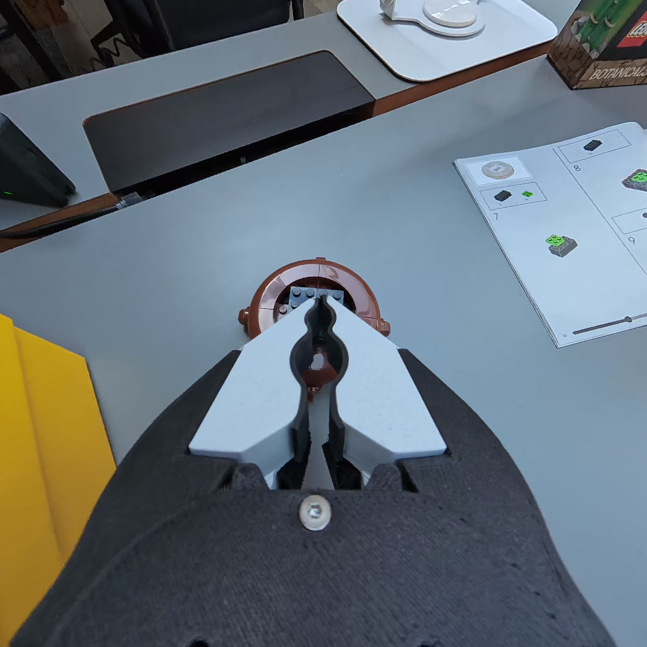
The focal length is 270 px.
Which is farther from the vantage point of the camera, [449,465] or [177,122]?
[177,122]

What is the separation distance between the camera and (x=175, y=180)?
0.762 feet

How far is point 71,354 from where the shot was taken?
0.513 feet

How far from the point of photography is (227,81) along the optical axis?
0.27m

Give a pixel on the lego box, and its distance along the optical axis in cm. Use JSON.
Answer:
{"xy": [609, 45], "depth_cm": 25.0}

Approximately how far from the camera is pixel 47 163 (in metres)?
0.19

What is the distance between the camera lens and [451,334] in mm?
185

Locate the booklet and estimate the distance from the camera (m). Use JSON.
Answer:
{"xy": [560, 280], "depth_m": 0.203}

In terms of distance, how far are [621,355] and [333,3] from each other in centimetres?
259.7

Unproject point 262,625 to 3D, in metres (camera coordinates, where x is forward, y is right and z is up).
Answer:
(0.038, -0.009, -0.043)

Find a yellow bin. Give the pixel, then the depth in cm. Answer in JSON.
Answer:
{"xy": [35, 420], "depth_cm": 11.2}

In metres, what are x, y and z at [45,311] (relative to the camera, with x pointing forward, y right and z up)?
(0.179, -0.183, 0.008)

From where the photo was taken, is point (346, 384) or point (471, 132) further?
point (471, 132)

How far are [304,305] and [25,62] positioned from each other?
242.4cm

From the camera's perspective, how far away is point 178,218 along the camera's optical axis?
209 millimetres

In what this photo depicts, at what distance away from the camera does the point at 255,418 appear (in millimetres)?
72

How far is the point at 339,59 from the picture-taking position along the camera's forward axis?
0.29 metres

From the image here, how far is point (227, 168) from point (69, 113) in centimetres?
14.9

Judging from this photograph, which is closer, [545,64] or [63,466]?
[63,466]

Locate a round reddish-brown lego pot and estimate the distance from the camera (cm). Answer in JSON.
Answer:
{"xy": [353, 290], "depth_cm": 16.4}

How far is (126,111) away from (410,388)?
33.9cm
